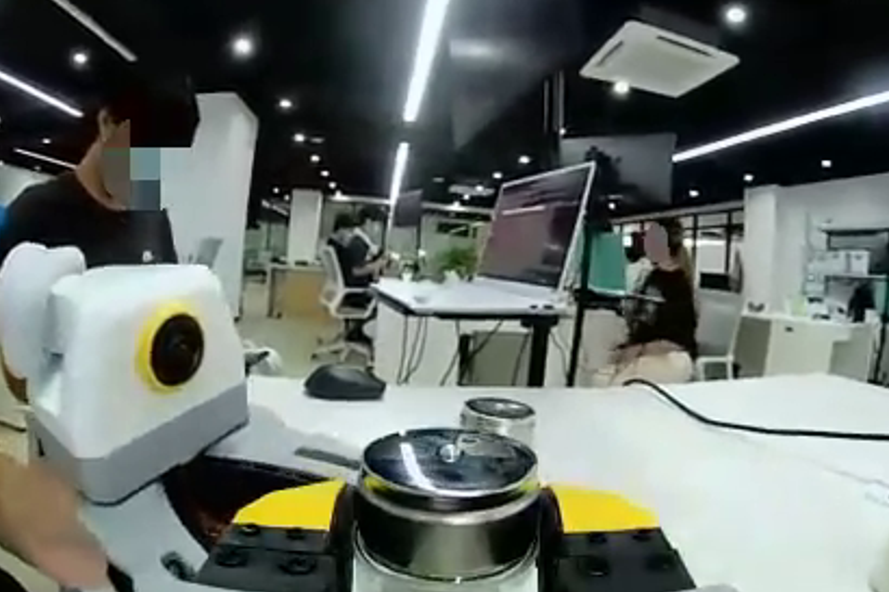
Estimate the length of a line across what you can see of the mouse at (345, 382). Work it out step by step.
Real size ≈ 9.7 cm
Opposite edges: (306, 382), (384, 382)
Size in pixels = 384 − 306 = 78 px
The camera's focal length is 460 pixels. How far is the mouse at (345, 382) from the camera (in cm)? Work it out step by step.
Depth = focal length × real size ÷ size in pixels = 460 × 9.7 ÷ 78 = 57.2 cm
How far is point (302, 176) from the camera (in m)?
5.65
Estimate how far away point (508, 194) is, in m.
1.02
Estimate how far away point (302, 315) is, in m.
5.31
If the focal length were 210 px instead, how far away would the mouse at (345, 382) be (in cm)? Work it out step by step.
Depth = focal length × real size ÷ size in pixels = 210 × 9.7 ÷ 78 = 26.1 cm
